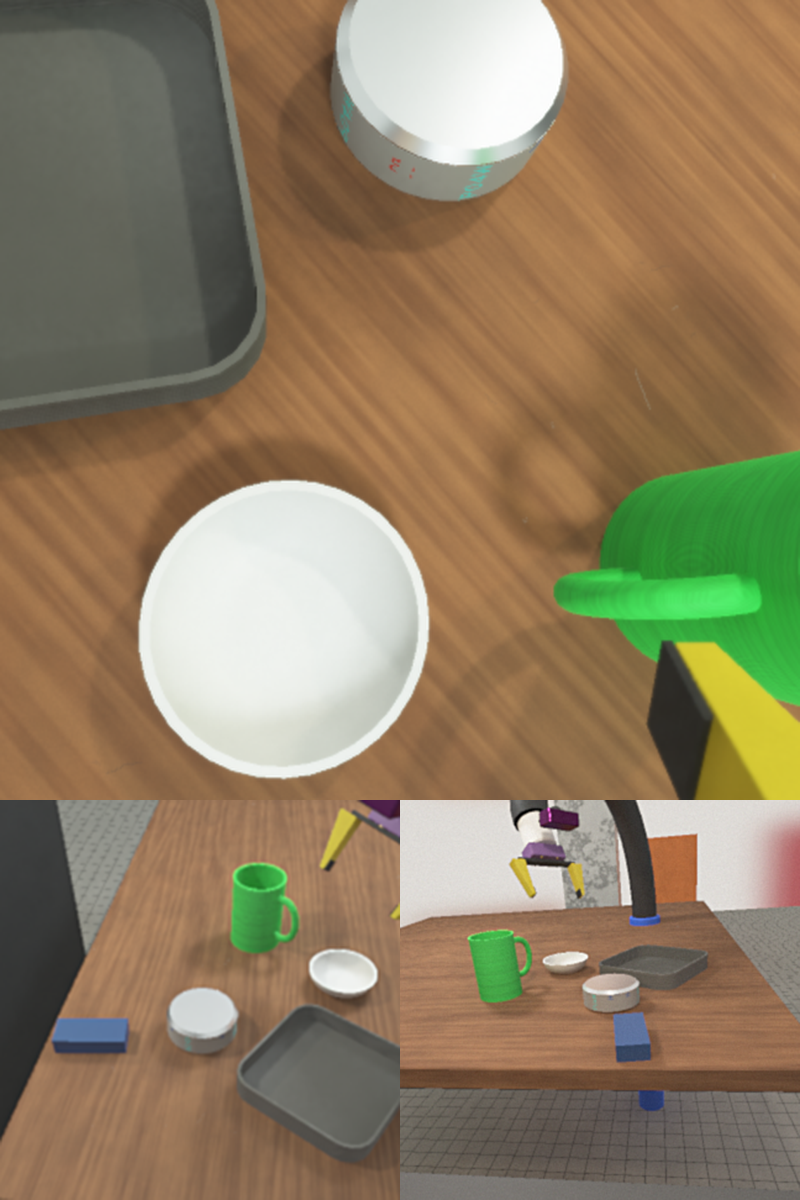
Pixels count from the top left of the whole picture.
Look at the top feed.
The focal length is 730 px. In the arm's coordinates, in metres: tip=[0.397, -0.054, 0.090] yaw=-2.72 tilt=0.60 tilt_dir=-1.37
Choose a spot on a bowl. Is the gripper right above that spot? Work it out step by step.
Bowl: pixel (283, 628)
Spot straight below the gripper: (290, 609)
Gap right in the image ~ -0.002 m
Gap up in the image ~ -0.005 m
Image right, in the arm's axes = (cos(yaw), sin(yaw)) = (cos(-2.72), sin(-2.72)) = (-0.912, -0.409)
Image up, in the arm's axes = (-sin(yaw), cos(yaw)) = (0.409, -0.912)
Move = gap right * image right + gap up * image up = -0.002 * (-0.912, -0.409) + (-0.005) * (0.409, -0.912) = (0.000, 0.005) m
Goal = tip + move = (0.397, -0.054) + (0.000, 0.005) = (0.397, -0.049) m
Distance to move = sqrt(0.000**2 + 0.005**2) = 0.005 m
Lined up (within 0.02 m)? 0.005 < 0.02, so yes
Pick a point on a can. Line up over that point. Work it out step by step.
Can: pixel (446, 91)
Spot straight below the gripper: (290, 609)
Gap right in the image ~ 0.049 m
Gap up in the image ~ 0.176 m
Image right, in the arm's axes = (cos(yaw), sin(yaw)) = (cos(-2.72), sin(-2.72)) = (-0.912, -0.409)
Image up, in the arm's axes = (-sin(yaw), cos(yaw)) = (0.409, -0.912)
Move = gap right * image right + gap up * image up = 0.049 * (-0.912, -0.409) + 0.176 * (0.409, -0.912) = (0.027, -0.181) m
Goal = tip + move = (0.397, -0.054) + (0.027, -0.181) = (0.424, -0.235) m
Distance to move = sqrt(0.027**2 + (-0.181)**2) = 0.183 m
Already lined up (within 0.02 m)? 0.183 >= 0.02, so no
